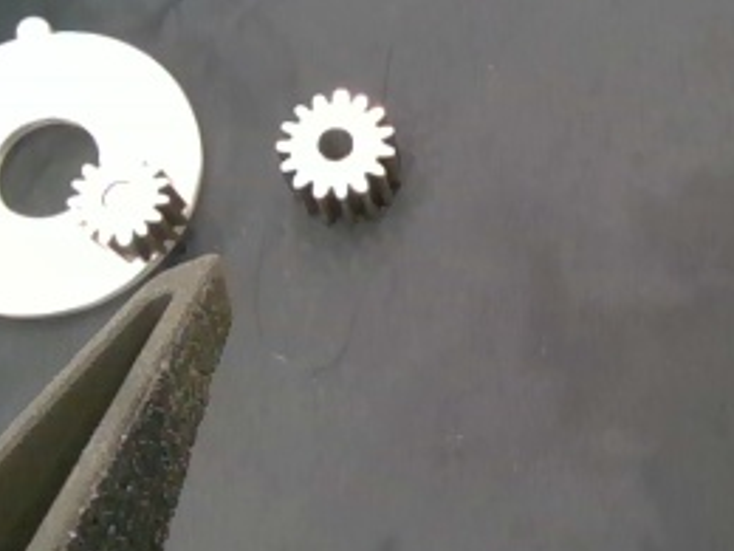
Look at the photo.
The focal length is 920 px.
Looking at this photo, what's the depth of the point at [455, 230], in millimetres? roughly 408 millimetres
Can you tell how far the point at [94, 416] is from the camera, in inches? roughly 4.0 inches
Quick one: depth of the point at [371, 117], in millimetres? roughly 397 millimetres
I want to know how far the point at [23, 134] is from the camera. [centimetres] roughly 45.0 centimetres
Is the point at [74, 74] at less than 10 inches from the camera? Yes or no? no
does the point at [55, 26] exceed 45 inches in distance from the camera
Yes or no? no
